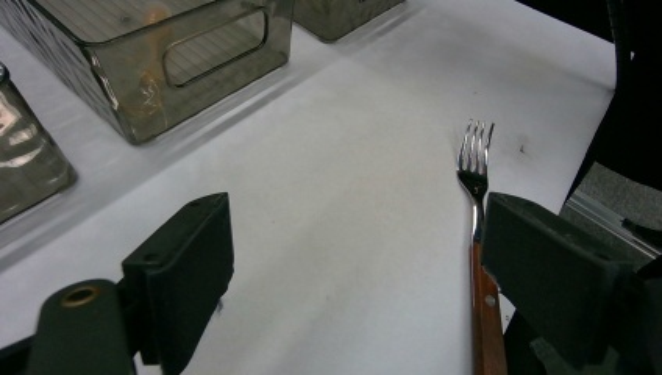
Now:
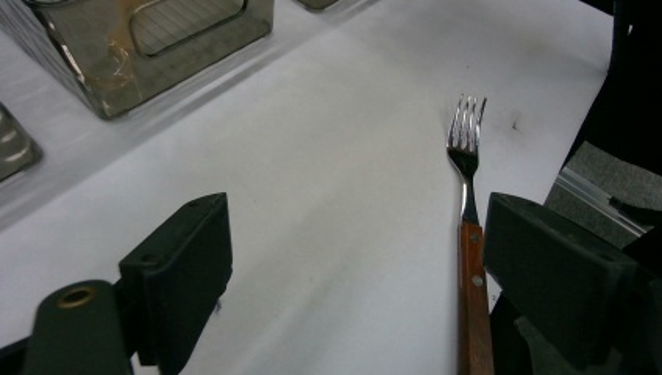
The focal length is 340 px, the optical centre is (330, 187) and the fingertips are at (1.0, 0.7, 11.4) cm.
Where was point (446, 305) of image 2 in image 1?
[460, 325]
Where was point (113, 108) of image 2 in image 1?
[140, 133]
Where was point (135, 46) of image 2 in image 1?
[165, 78]
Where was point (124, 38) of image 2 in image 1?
[156, 71]
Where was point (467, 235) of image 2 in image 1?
[478, 255]
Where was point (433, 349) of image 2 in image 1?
[448, 368]
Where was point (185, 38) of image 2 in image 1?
[209, 69]
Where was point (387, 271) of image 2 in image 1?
[401, 290]
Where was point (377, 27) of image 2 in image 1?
[387, 56]
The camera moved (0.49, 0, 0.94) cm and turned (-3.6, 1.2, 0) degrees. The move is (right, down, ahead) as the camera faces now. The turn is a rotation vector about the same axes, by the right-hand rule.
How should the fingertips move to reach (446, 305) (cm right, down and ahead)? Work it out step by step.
Same point in image 1: (460, 325)
Lens distortion: small
Without the rotation = (460, 325) rotated by (3.6, -1.2, 0) degrees = (449, 300)
Disparity in y = 300 − 305 = -5 px, too small to triangulate
Depth by eye ≈ 18.9 cm
Right of the camera = (x − centre x) × depth ÷ focal length = (446 − 330) × 18.9 ÷ 340 = 6.4 cm
Down from the camera = (y − centre y) × depth ÷ focal length = (305 − 187) × 18.9 ÷ 340 = 6.6 cm
Offset = (right, down, depth) − fingertips = (6.4, 6.6, 18.9) − (1.0, 0.7, 11.4) = (5.4, 5.9, 7.5) cm
Between the fingers? no
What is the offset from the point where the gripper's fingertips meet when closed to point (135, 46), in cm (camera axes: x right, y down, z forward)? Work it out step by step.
Same point in image 1: (165, 78)
Lens distortion: small
Without the rotation = (165, 78) rotated by (3.6, -1.2, 0) degrees = (152, 53)
Disparity in x = 152 − 135 = 17 px
Pixels from centre = 152 − 330 = -178 px
Depth = (focal length × move right − pixels from centre × move ahead) ÷ disparity = (340 × 0.49 − (-178) × 0.94) ÷ 17 = (166.6 − (-167.32)) ÷ 17 = 333.92 ÷ 17 = 19.6 cm
Right of the camera ≈ -11.4 cm
Down from the camera ≈ -8.3 cm
Offset = (right, down, depth) − fingertips = (-11.4, -8.3, 19.6) − (1.0, 0.7, 11.4) = (-12.4, -9.0, 8.2) cm
Between the fingers? no
